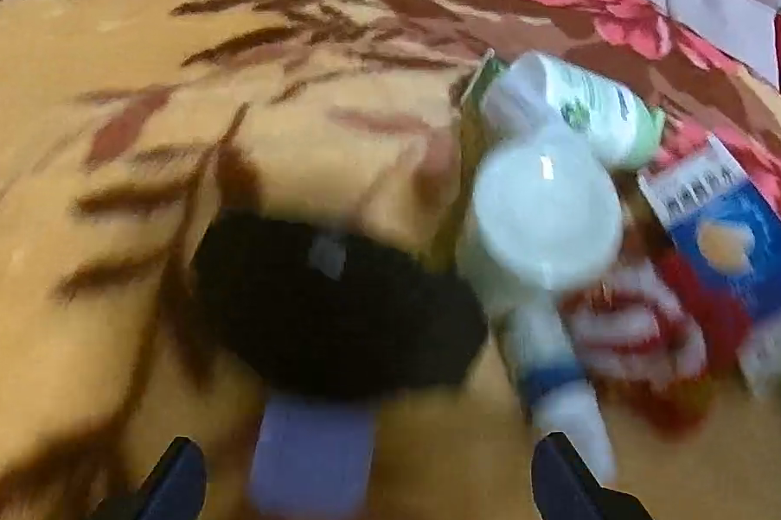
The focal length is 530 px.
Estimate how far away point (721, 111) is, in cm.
35.5
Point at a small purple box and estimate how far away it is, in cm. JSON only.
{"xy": [312, 463], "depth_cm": 13.5}
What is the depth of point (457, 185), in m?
0.222
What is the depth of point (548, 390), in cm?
16.0
